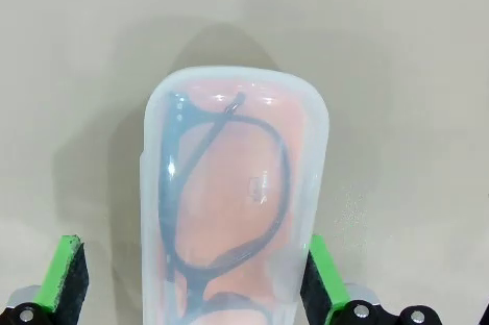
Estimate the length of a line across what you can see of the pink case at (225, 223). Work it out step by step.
True size ≈ 6.2 cm
Edges: (140, 215), (311, 233)
Size in pixels = √((311 - 140)² + (233 - 215)²) = 172 px
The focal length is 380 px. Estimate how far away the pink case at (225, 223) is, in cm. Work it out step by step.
Depth = focal length × true size / size in pixels = 380 × 6.2 / 172 = 13.7 cm
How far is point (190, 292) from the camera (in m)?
0.137
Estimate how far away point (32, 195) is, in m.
0.148
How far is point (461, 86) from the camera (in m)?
0.150
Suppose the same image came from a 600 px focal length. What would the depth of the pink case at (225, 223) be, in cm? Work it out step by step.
Depth = focal length × true size / size in pixels = 600 × 6.2 / 172 = 21.6 cm
